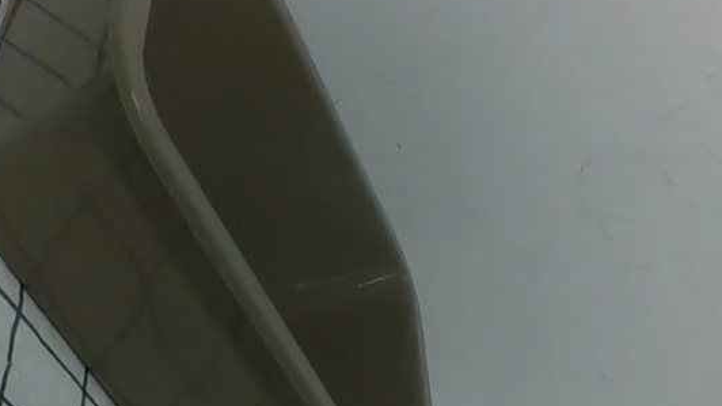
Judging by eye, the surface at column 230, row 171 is 62.3 cm from the camera.
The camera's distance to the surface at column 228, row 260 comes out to 38.7 cm.
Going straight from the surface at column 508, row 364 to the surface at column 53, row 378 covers 37.8 cm.
